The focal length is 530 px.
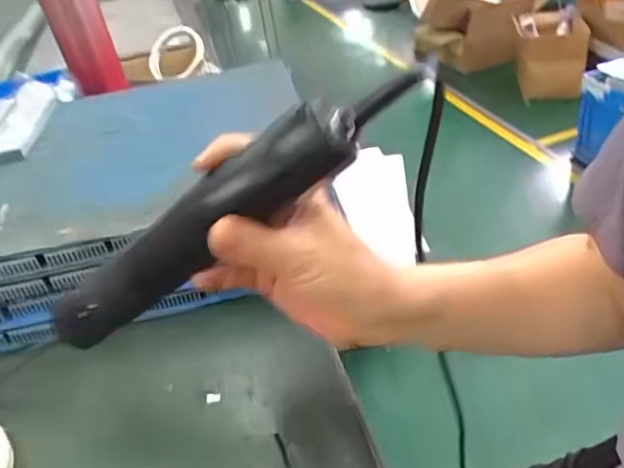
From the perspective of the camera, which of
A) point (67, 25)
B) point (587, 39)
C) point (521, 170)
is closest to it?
point (67, 25)

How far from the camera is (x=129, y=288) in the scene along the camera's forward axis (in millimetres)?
290

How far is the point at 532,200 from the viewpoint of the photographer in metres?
2.072

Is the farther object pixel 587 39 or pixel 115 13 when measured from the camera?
pixel 587 39

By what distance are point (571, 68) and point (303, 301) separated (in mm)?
2427

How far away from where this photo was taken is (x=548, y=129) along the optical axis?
2283mm

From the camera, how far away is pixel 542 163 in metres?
2.025

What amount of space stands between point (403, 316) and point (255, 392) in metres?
0.117

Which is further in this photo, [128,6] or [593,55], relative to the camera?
[593,55]

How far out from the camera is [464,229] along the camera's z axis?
6.761 feet

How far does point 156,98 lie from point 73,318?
1.006ft

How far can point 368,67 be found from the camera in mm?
2830

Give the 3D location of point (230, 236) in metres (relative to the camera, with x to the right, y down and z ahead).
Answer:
(-0.036, 0.001, 0.243)

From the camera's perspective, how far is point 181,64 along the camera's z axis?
860mm

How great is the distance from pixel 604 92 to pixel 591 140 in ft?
0.515

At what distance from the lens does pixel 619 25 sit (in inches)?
89.30

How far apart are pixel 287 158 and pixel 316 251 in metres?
0.047

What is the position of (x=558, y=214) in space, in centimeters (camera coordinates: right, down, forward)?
(99.5, -8.0, 209.5)

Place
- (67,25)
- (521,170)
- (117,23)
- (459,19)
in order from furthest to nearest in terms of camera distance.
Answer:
(459,19) → (521,170) → (117,23) → (67,25)

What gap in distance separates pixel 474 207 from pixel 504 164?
19.6 centimetres

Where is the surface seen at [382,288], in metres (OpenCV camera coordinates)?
(0.037, 0.028, 0.278)

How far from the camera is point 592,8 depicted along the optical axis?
2296 millimetres
